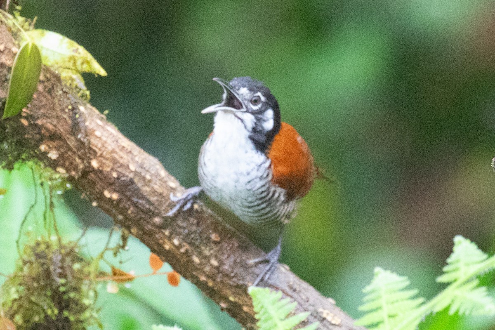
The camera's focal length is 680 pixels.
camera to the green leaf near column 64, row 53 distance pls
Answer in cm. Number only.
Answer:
34.9
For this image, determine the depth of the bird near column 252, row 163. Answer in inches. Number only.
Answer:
15.0
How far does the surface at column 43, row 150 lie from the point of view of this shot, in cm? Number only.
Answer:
35.3
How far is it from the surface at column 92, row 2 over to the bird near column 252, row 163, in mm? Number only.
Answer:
157
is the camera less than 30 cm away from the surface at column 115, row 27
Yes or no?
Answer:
no
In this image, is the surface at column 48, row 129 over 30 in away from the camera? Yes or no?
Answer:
no
